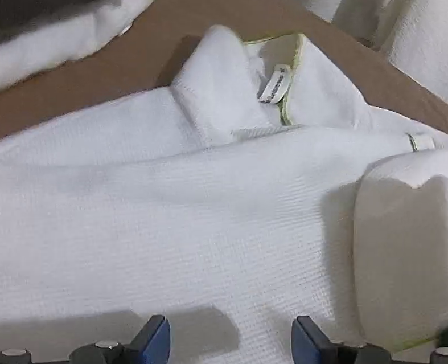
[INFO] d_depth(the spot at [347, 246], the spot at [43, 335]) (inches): 4
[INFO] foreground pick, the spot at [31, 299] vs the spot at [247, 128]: spot at [31, 299]
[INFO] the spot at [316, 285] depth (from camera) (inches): 9
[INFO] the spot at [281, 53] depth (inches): 15
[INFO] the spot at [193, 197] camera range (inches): 9
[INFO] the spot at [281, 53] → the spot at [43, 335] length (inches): 12
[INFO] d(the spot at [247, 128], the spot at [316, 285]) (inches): 5
